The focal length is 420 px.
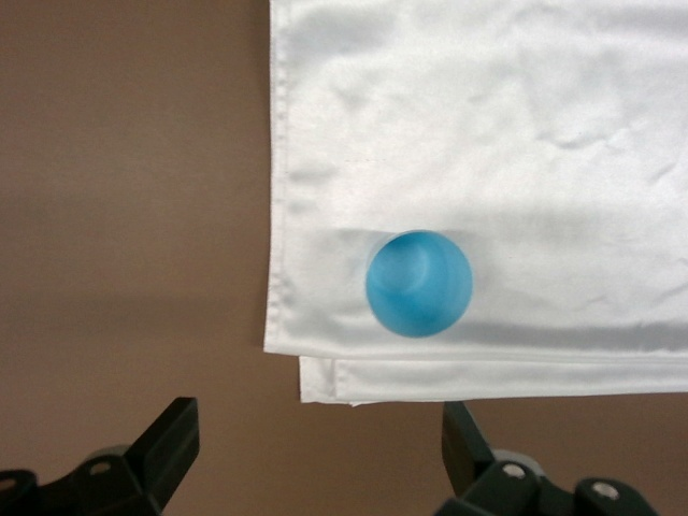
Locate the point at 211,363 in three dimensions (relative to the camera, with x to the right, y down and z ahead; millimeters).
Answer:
(-123, 91, 374)

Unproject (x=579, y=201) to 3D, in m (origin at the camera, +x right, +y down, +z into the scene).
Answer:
(0.206, -0.054, 0.367)

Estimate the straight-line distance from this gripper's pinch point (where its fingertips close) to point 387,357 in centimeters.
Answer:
21.3

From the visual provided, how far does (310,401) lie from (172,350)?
13.2 cm

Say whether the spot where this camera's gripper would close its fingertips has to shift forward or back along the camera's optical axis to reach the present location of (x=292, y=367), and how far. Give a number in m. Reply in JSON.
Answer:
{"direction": "forward", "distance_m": 0.214}

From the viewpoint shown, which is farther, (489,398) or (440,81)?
(489,398)

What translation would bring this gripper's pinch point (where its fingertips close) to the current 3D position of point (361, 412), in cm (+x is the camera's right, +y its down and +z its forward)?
(2.4, 7.7, 22.3)

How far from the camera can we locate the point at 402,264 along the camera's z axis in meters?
0.363

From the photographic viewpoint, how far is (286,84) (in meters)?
0.334

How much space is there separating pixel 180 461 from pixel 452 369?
11.25 inches

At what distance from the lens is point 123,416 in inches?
14.85

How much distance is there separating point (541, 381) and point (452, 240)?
15.8cm

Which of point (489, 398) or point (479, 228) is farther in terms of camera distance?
point (489, 398)

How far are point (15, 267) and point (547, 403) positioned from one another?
0.495 metres

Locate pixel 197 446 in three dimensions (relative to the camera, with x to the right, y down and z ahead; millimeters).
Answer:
(-54, 67, 150)

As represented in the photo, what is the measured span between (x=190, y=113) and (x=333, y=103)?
0.119 meters

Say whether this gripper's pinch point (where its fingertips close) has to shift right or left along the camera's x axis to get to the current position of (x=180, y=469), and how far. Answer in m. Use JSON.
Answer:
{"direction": "left", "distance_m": 0.045}

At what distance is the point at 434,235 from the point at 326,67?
16.6 centimetres

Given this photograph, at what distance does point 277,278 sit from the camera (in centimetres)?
36.1

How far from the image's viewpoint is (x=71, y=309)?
1.184 ft

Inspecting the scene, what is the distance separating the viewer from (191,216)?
355 millimetres

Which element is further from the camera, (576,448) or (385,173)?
(576,448)

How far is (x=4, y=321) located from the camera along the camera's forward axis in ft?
1.180

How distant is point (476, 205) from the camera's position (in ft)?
1.189

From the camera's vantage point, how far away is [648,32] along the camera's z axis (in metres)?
0.346
